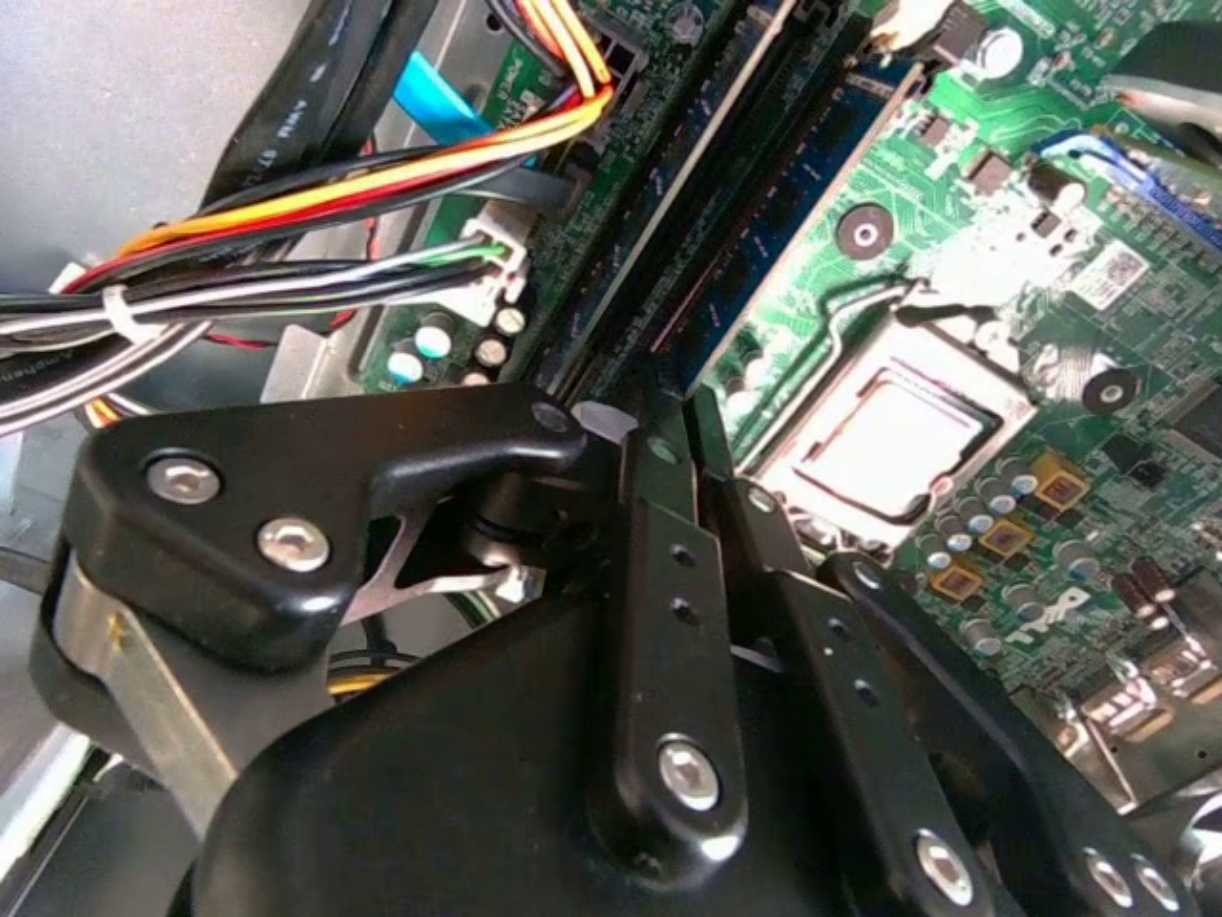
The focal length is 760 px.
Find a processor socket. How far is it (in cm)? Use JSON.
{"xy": [909, 419], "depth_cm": 17.8}
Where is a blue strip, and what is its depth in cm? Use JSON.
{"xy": [426, 96], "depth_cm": 11.0}
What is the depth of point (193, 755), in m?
0.07
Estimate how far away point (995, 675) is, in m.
0.23
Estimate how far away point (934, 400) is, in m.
0.17
